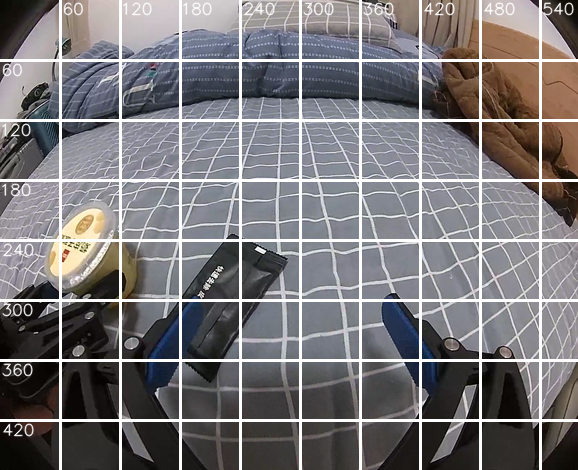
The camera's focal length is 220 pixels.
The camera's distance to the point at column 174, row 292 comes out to 0.16 m.
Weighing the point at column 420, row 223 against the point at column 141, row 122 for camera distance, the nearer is the point at column 420, row 223.
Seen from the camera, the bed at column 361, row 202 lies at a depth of 0.24 m.
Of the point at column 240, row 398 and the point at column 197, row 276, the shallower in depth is the point at column 240, row 398.
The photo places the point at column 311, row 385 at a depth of 0.12 m.
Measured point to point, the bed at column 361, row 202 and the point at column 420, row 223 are 0.07 m apart.
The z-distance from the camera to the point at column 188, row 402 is 0.11 m.
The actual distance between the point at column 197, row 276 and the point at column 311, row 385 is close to 0.12 m.
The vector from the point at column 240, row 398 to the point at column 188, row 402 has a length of 0.04 m.
